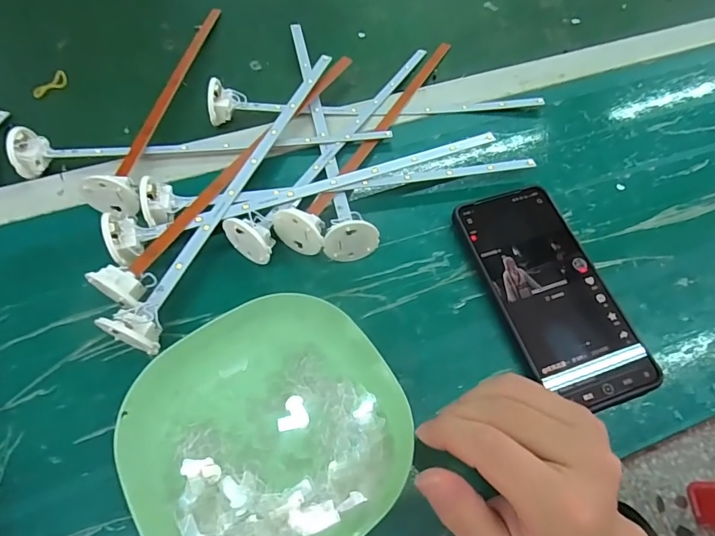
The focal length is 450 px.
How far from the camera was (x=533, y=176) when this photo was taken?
0.357 m

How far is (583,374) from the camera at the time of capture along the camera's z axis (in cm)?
26.9

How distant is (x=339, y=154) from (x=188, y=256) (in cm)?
14.5

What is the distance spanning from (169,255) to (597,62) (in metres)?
0.436

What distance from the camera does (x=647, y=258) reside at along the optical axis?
12.58 inches

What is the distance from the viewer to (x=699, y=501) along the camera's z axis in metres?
0.849

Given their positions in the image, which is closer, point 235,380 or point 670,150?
point 235,380

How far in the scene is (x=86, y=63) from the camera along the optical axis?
0.464 m

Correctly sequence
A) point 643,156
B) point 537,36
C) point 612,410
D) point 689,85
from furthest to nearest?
point 537,36, point 689,85, point 643,156, point 612,410

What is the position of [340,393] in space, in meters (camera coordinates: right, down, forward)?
(-0.010, 0.076, 0.272)

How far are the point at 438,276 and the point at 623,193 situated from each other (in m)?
0.173

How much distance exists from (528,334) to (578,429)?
86 millimetres

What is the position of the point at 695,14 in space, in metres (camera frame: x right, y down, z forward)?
(0.393, -0.295, 0.496)

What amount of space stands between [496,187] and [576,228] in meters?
0.069

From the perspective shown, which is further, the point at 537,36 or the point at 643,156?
the point at 537,36

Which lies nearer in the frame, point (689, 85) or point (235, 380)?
point (235, 380)

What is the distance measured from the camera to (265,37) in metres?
0.480

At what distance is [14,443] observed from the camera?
27.3cm

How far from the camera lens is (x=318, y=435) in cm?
26.3

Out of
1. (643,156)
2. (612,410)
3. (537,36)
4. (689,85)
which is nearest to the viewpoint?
(612,410)

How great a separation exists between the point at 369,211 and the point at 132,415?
20.6cm

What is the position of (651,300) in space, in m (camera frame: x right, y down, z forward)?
(0.207, 0.023, 0.302)

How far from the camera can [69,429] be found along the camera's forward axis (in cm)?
27.5
